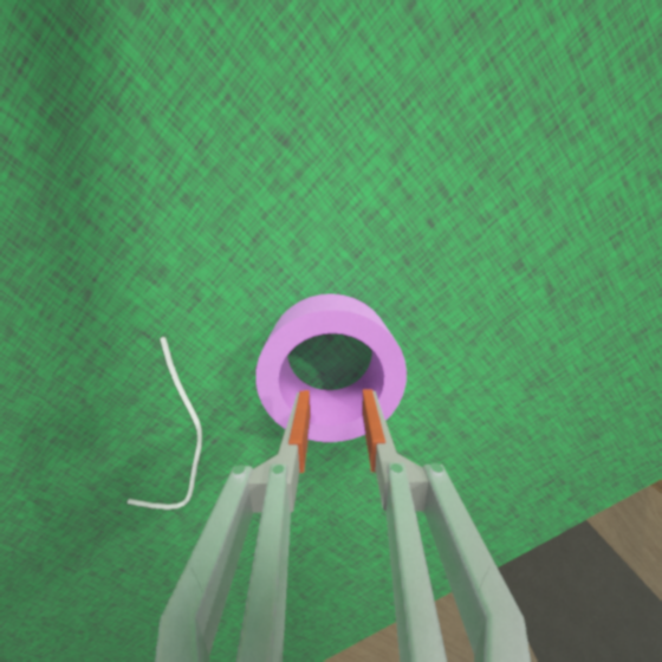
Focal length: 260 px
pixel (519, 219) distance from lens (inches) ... 7.8
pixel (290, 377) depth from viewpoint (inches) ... 8.8
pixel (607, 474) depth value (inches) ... 11.6
